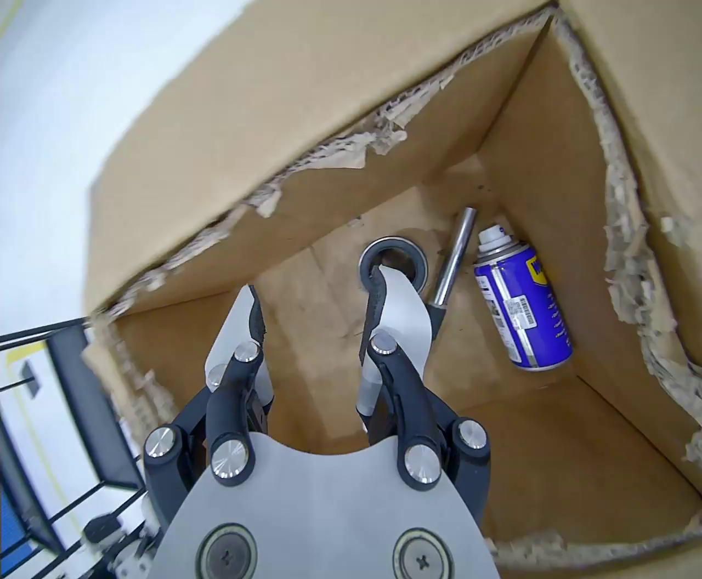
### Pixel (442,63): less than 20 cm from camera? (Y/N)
Y.

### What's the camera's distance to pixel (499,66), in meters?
About 0.103 m from the camera.

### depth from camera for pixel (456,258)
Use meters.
Estimated at 0.211 m.

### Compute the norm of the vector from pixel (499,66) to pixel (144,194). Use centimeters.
Roughly 19.7 cm in a straight line.

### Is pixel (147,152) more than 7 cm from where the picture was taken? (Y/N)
Y.

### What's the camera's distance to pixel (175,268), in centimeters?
Estimated at 15.9 cm.

